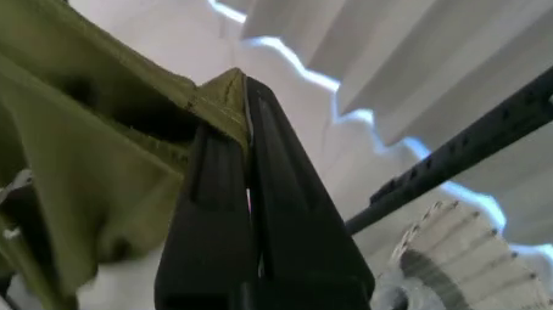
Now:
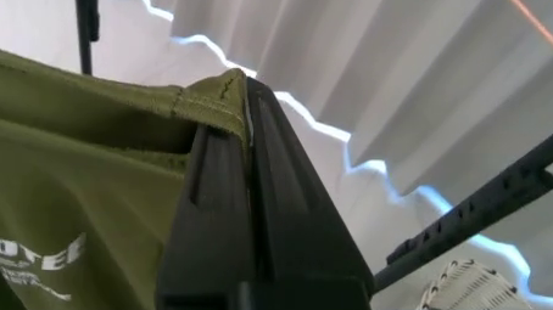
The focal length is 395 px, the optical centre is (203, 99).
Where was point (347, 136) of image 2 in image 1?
[336, 85]
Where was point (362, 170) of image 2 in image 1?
[349, 120]
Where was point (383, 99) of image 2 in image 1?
[375, 46]
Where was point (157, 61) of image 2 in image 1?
[143, 1]
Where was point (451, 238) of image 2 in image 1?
[439, 175]
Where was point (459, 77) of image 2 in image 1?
[457, 22]
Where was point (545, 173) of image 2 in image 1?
[551, 100]
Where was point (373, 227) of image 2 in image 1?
[356, 177]
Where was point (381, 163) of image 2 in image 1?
[369, 112]
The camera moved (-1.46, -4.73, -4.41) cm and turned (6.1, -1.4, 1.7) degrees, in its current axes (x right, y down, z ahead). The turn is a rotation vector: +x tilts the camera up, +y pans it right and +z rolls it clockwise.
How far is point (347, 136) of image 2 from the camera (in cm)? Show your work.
Same point in image 1: (336, 85)
Lens distortion: small
Without the rotation = (336, 85) rotated by (-6.1, 1.4, -1.7) degrees = (347, 123)
Parallax in y = 123 - 136 = -13 px
Pixels from centre = 123 - 99 = 24 px
Depth = (focal length × move down - pixels from centre × move ahead) / parallax = (395 × (-4.73) - 24 × (-4.41)) / (-13) = (-1868.35 - (-105.84)) / (-13) = -1762.51 / (-13) = 135.6 cm
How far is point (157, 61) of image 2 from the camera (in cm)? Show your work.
Same point in image 1: (143, 1)
Lens distortion: small
Without the rotation = (143, 1) rotated by (-6.1, 1.4, -1.7) degrees = (152, 47)
Parallax in y = 47 - 61 = -14 px
Pixels from centre = 47 - 99 = -52 px
Depth = (focal length × move down - pixels from centre × move ahead) / parallax = (395 × (-4.73) - (-52) × (-4.41)) / (-14) = (-1868.35 - 229.32) / (-14) = -2097.67 / (-14) = 149.8 cm
